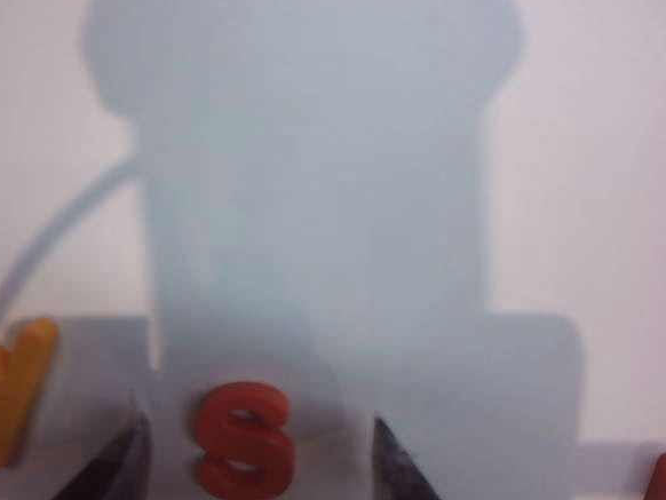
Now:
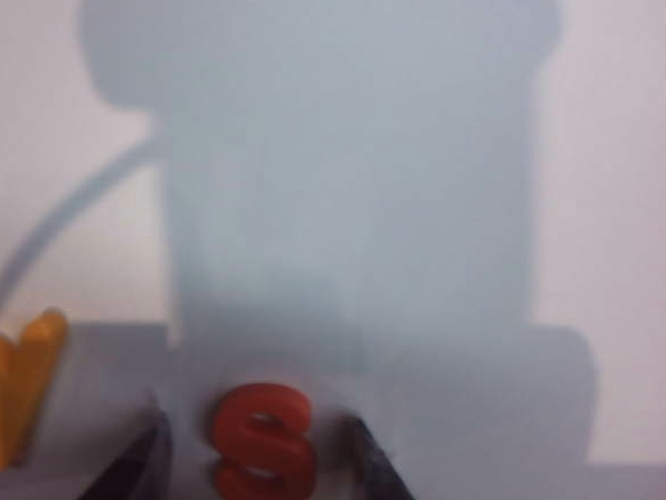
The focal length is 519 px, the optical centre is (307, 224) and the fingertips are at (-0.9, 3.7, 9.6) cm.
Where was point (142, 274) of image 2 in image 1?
[127, 282]
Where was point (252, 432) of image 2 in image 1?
[233, 428]
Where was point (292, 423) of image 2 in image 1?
[271, 418]
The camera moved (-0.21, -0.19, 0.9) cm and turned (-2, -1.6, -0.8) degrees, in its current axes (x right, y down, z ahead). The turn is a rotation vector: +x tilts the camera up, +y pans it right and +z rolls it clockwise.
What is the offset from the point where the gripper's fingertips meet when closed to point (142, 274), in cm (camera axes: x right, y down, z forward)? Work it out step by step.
Same point in image 1: (127, 282)
Lens distortion: small
With the camera's turn undone = (127, 282) rotated by (2, 1.6, 0.8) degrees = (143, 261)
Shift in y = 261 − 274 = -13 px
Pixels from centre = 261 − 224 = 37 px
Depth = (focal length × move down − pixels from centre × move ahead) ÷ shift = (519 × (-0.19) − 37 × 0.9) ÷ (-13) = (-98.61 − 33.3) ÷ (-13) = -131.91 ÷ (-13) = 10.1 cm
Right of the camera = (x − centre x) × depth ÷ focal length = (142 − 307) × 10.1 ÷ 519 = -3.2 cm
Down from the camera = (y − centre y) × depth ÷ focal length = (274 − 224) × 10.1 ÷ 519 = 1.0 cm
Offset = (right, down, depth) − fingertips = (-3.2, 1.0, 10.1) − (-0.9, 3.7, 9.6) = (-2.3, -2.7, 0.5) cm
Between the fingers? no
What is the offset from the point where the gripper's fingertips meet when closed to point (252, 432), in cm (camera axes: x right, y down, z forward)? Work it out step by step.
Same point in image 1: (233, 428)
Lens distortion: small
With the camera's turn undone = (233, 428) rotated by (2, 1.6, 0.8) degrees = (246, 406)
Shift in y = 406 − 432 = -26 px
Pixels from centre = 406 − 224 = 182 px
Depth = (focal length × move down − pixels from centre × move ahead) ÷ shift = (519 × (-0.19) − 182 × 0.9) ÷ (-26) = (-98.61 − 163.8) ÷ (-26) = -262.41 ÷ (-26) = 10.1 cm
Right of the camera = (x − centre x) × depth ÷ focal length = (252 − 307) × 10.1 ÷ 519 = -1.1 cm
Down from the camera = (y − centre y) × depth ÷ focal length = (432 − 224) × 10.1 ÷ 519 = 4.0 cm
Offset = (right, down, depth) − fingertips = (-1.1, 4.0, 10.1) − (-0.9, 3.7, 9.6) = (-0.2, 0.3, 0.5) cm
Between the fingers? yes
